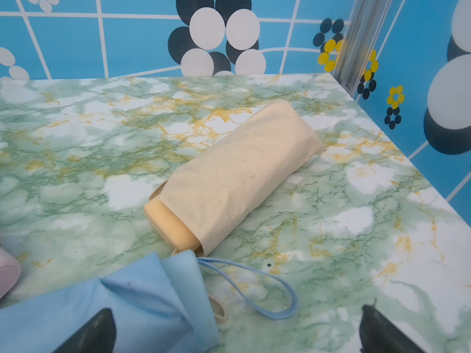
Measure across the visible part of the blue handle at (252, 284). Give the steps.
Actual size ≈ 7.1 cm
Edge pixels: (206, 257), (296, 310)
Apparent size = √((296 − 206)² + (310 − 257)²) = 104 px
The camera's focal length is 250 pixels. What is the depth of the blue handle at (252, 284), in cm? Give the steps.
Depth = focal length × actual size ÷ apparent size = 250 × 7.1 ÷ 104 = 17.1 cm
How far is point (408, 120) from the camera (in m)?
0.375
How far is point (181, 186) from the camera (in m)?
0.191
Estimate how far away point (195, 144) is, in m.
0.286
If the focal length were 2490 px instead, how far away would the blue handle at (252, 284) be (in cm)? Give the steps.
Depth = focal length × actual size ÷ apparent size = 2490 × 7.1 ÷ 104 = 170.0 cm
